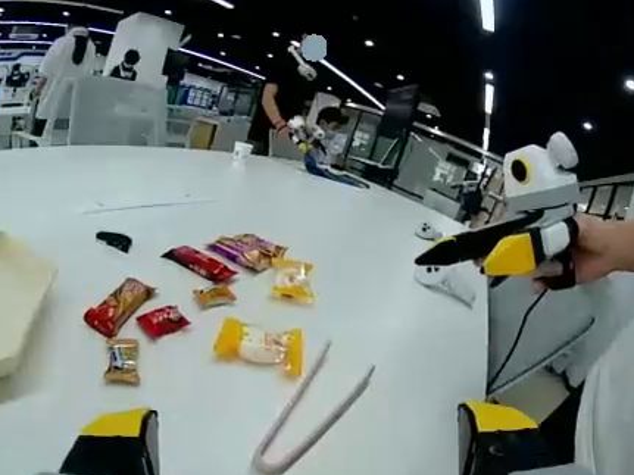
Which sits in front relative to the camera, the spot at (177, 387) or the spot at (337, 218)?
spot at (177, 387)
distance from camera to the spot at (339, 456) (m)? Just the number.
0.172
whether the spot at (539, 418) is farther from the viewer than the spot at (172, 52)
No
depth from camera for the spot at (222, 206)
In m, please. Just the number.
0.589
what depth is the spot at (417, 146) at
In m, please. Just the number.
5.294
